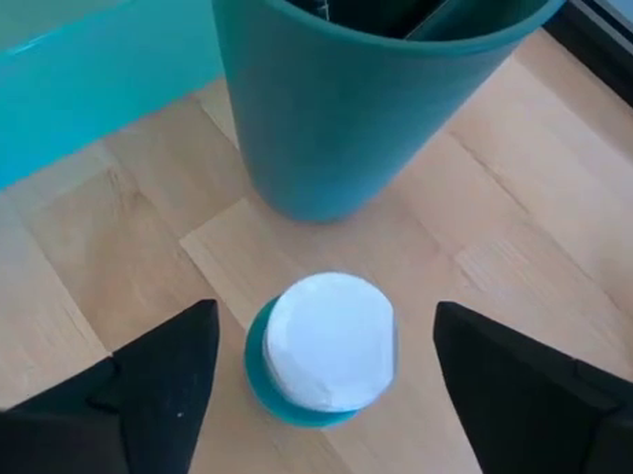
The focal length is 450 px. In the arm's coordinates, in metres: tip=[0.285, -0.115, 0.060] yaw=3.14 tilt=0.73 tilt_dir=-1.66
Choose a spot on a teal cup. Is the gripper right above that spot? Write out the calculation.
Teal cup: at (345, 95)
Where the gripper would land: (333, 319)
Offset right in the picture ≈ -0.001 m
Offset up in the picture ≈ 0.045 m
Picture right, in the arm's axes = (cos(yaw), sin(yaw)) = (cos(3.14), sin(3.14)) = (-1.000, 0.002)
Picture up, in the arm's axes = (-sin(yaw), cos(yaw)) = (-0.002, -1.000)
Move = offset right · picture right + offset up · picture up = -0.001 · (-1.000, 0.002) + 0.045 · (-0.002, -1.000) = (0.001, -0.045) m
New position = tip + move = (0.285, -0.115) + (0.001, -0.045) = (0.286, -0.160) m
Distance to move = √(0.001² + (-0.045)²) = 0.045 m
Lined up (within 0.02 m)? 0.045 ≥ 0.02, so no
